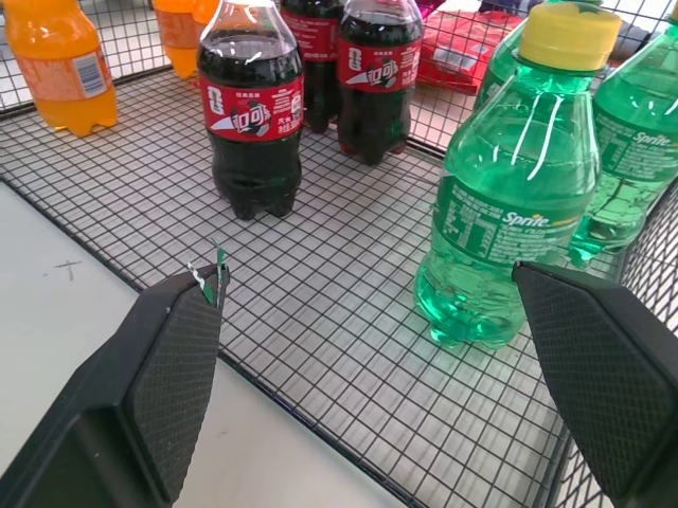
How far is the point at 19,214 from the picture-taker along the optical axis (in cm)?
28.9

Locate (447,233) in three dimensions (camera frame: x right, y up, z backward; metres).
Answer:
(0.052, 0.009, -0.191)

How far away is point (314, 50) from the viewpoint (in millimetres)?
333

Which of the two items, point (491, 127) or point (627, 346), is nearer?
point (627, 346)

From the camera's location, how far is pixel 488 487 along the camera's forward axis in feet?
0.59

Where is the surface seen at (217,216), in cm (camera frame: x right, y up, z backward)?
(-8.4, 2.7, -30.2)

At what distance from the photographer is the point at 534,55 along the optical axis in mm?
145

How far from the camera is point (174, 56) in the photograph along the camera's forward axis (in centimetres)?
44.0

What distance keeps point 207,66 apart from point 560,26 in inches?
7.01

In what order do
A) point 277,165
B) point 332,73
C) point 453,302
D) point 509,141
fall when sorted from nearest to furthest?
point 509,141 → point 453,302 → point 277,165 → point 332,73

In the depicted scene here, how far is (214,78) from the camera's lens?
0.23 meters

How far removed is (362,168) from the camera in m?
0.36

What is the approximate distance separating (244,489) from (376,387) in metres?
0.08

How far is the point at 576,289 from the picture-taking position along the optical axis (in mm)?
78

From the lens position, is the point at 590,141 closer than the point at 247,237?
Yes

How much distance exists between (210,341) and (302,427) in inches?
4.87

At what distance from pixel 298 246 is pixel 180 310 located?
21.1 cm

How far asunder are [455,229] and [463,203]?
14 mm

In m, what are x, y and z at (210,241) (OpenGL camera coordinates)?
(-0.084, 0.008, -0.282)

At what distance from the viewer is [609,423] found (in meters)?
0.07

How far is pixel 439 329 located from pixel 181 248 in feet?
0.56

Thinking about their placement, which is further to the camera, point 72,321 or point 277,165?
point 277,165

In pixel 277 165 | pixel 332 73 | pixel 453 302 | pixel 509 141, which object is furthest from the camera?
pixel 332 73
